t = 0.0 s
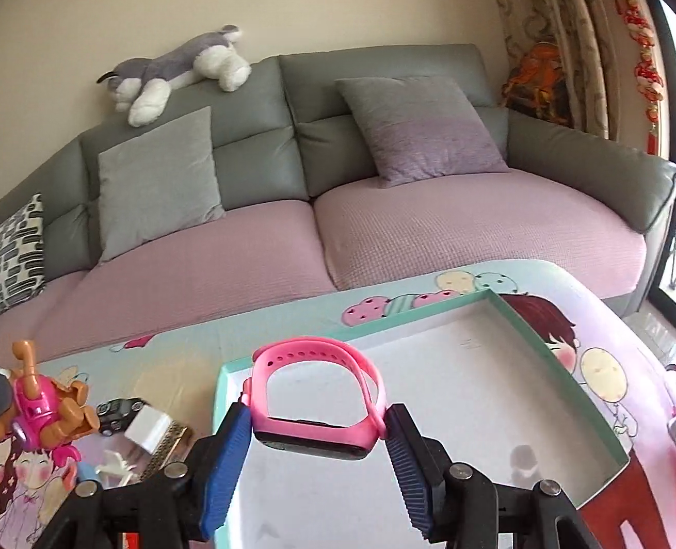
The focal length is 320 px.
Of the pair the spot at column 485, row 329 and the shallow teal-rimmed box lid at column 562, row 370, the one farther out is the spot at column 485, row 329.
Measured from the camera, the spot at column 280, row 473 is 208 millimetres away.
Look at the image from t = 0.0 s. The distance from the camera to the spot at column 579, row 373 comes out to 227 millimetres.
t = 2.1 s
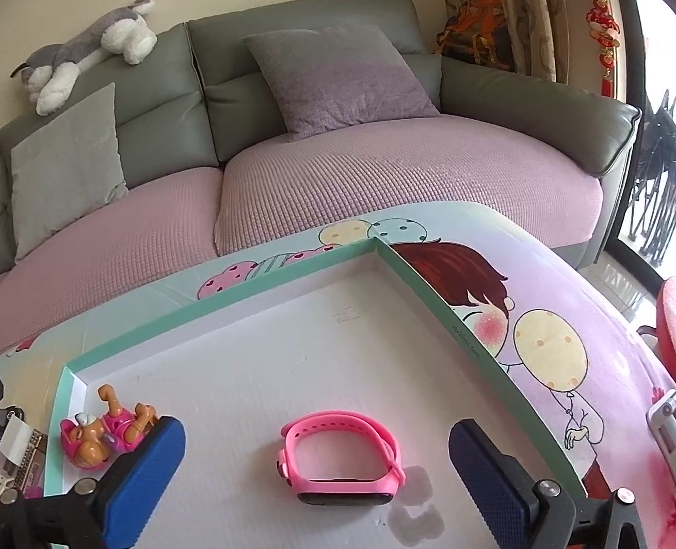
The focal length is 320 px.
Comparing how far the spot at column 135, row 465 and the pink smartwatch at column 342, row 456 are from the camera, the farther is the pink smartwatch at column 342, row 456.
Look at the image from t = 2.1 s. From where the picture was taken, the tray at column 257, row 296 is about 238 millimetres away.
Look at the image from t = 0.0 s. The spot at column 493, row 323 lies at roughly 308 millimetres from the camera.
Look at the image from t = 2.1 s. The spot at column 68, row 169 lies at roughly 562 millimetres from the camera.
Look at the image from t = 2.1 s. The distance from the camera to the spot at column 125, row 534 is 46 millimetres.
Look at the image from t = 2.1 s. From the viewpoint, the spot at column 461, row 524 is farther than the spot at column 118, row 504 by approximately 61 millimetres.
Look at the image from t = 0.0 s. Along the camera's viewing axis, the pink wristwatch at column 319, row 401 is 265 millimetres out.
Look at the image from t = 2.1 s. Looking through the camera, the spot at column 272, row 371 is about 199 millimetres away.
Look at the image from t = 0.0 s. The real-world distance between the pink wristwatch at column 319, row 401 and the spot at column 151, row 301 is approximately 399 millimetres.
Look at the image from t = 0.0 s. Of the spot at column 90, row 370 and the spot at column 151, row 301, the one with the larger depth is the spot at column 151, row 301.
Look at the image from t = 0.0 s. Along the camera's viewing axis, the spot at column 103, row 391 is 305 millimetres out.
